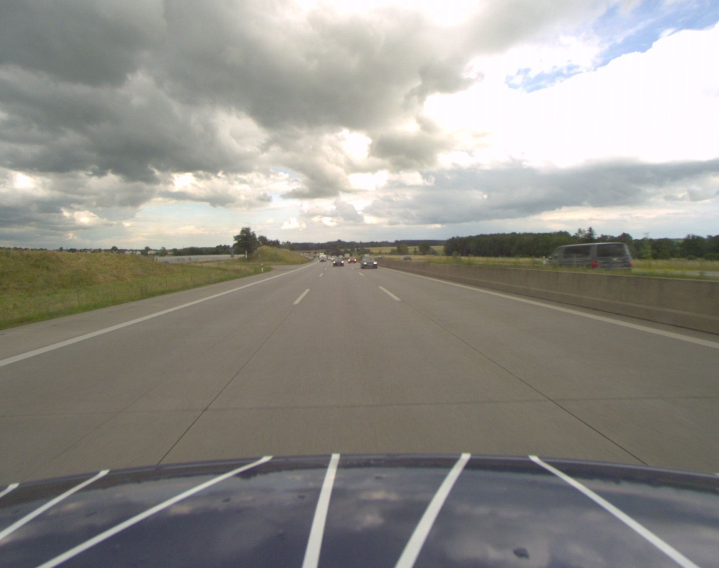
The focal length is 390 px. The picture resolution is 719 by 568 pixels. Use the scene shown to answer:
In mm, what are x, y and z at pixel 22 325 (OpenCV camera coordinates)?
(-9195, 1120, 10005)

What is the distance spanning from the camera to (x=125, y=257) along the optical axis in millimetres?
58794

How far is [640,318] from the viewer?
8.63 m

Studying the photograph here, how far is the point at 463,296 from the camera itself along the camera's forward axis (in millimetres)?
14624

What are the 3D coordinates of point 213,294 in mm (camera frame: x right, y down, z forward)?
(-7050, 491, 18116)

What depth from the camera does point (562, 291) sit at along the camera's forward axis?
1164cm

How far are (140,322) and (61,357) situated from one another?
12.0ft

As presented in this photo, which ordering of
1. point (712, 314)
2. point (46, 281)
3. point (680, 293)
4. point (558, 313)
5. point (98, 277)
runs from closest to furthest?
point (712, 314) → point (680, 293) → point (558, 313) → point (46, 281) → point (98, 277)

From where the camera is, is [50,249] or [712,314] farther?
[50,249]

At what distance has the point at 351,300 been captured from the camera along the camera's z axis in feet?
47.3

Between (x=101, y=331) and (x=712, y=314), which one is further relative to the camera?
(x=101, y=331)

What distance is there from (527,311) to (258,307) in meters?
8.32

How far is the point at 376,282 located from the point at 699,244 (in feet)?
45.9

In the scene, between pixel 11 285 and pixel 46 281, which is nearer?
pixel 11 285

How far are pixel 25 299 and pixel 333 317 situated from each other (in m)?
28.9

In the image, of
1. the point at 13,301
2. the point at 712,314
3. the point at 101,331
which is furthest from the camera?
the point at 13,301

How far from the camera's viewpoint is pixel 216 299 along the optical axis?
51.7 feet

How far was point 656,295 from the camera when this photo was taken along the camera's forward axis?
328 inches

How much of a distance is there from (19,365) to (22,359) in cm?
55

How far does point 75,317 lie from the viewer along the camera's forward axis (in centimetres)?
1146

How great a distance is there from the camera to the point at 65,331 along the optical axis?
365 inches

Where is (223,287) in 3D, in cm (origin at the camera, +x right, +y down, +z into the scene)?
(-814, 18, 2240)

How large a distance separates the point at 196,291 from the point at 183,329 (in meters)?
11.4
